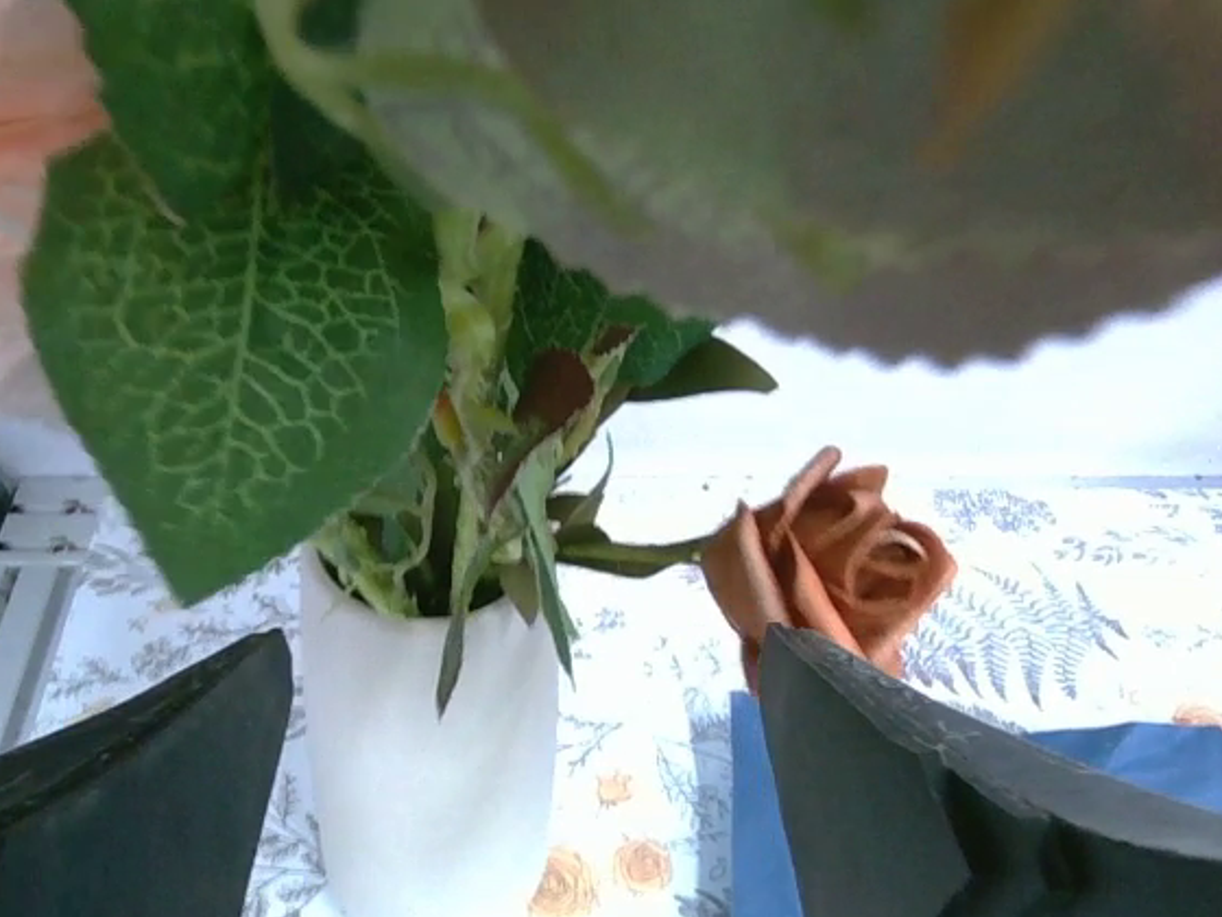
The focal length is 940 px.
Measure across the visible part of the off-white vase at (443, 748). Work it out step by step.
True span ≈ 8.4 cm
Opposite edges: (308, 748), (555, 748)
Span in pixels = 555 - 308 = 247 px
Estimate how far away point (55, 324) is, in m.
0.09
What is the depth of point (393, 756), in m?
0.28
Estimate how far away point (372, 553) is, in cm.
21.8
